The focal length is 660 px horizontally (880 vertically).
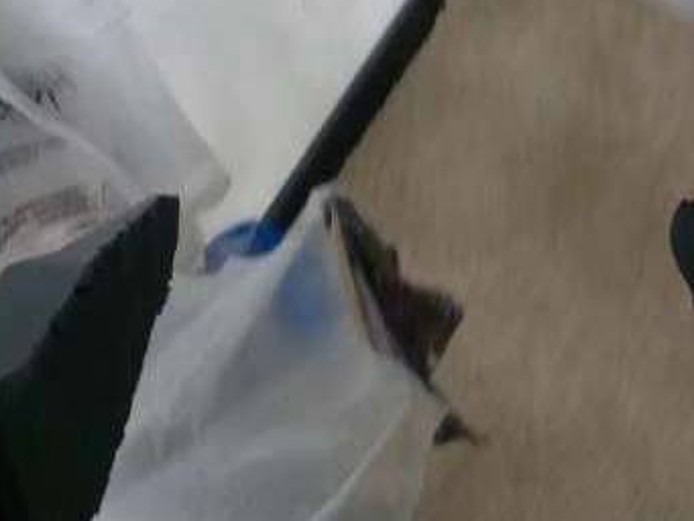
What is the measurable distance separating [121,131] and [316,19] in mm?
290

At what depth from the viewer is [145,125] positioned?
375mm

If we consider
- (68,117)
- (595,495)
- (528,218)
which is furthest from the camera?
(528,218)

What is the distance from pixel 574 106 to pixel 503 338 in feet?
0.687

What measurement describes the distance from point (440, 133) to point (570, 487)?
1.010 ft

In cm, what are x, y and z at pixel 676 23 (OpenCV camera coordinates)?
(33.8, -18.1, 65.4)

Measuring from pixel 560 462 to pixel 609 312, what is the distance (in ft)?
0.353

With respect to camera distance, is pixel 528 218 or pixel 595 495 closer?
pixel 595 495

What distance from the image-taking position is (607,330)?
536 mm

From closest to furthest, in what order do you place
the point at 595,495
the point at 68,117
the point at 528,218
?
the point at 68,117 < the point at 595,495 < the point at 528,218

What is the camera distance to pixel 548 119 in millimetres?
654

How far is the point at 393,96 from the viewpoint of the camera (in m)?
0.735

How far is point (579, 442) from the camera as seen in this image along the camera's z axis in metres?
0.504

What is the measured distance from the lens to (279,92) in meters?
0.612

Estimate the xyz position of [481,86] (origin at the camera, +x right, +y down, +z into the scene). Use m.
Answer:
(0.146, -0.141, 0.702)

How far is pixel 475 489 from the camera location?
0.515m

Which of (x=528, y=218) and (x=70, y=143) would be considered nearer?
(x=70, y=143)

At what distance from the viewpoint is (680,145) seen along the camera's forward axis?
1.934 feet

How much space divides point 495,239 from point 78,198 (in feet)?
1.189

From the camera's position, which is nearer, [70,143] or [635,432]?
[70,143]

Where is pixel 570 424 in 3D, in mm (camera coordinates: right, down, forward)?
(175, 95, 512)

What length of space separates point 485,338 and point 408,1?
31.8 cm

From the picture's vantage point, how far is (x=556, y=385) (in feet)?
1.735
